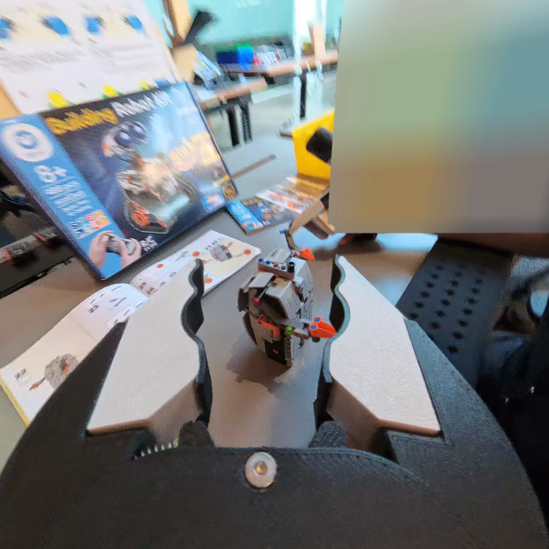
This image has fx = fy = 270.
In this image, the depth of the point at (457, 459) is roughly 5cm.
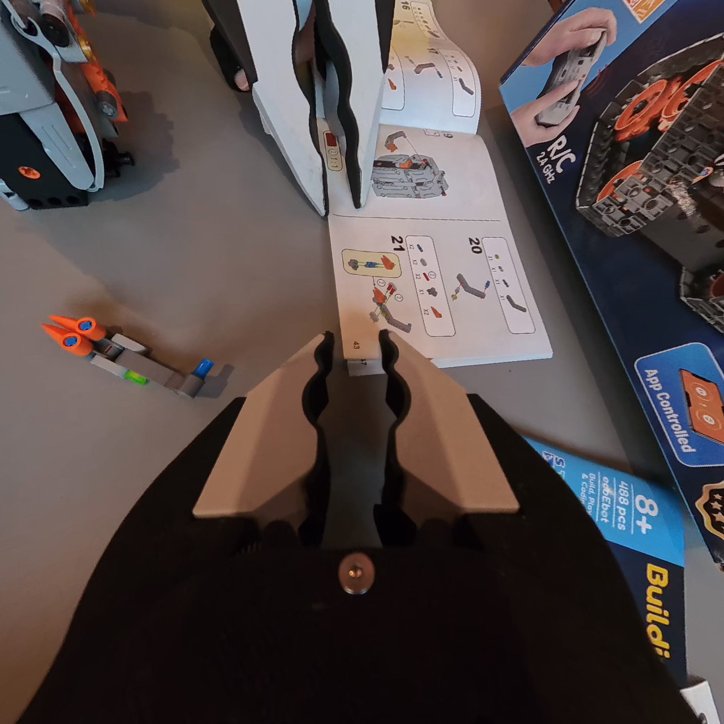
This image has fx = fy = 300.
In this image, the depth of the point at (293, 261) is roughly 17cm.
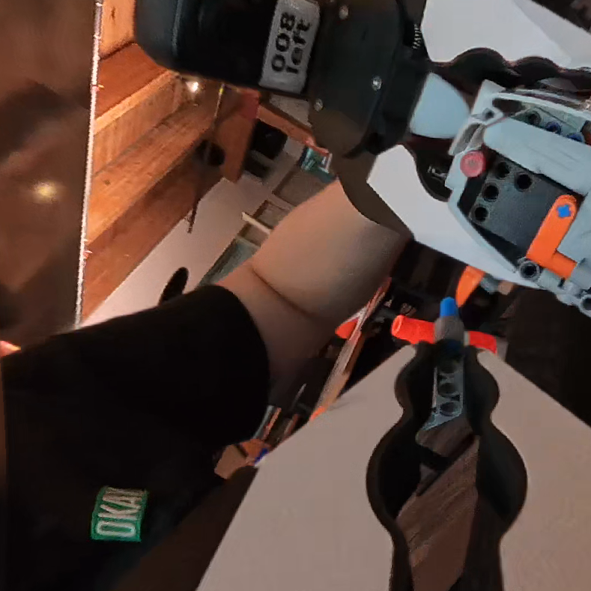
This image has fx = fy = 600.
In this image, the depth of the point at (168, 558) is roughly 8cm.
